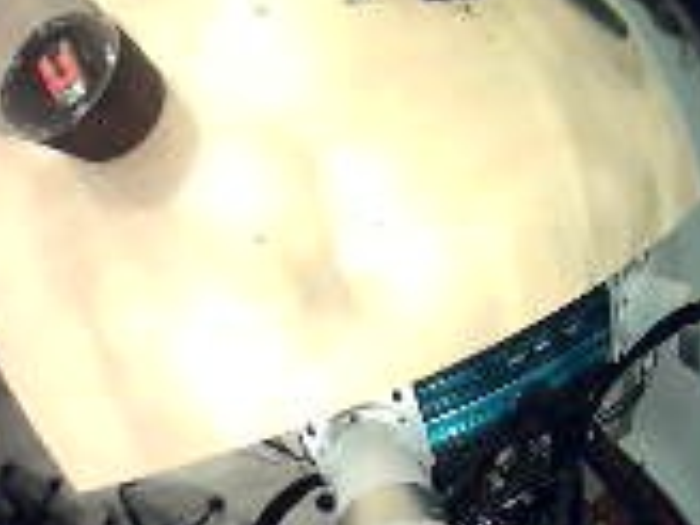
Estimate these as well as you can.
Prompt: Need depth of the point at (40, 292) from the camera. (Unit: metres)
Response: Around 0.236 metres.

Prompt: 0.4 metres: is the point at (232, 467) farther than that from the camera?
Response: yes

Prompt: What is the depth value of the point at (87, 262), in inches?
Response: Close to 9.8 inches.

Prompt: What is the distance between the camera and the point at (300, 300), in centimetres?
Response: 29.3 centimetres.

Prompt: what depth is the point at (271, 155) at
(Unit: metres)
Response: 0.285 metres, roughly.

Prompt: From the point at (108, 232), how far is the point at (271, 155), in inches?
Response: That's roughly 6.8 inches.

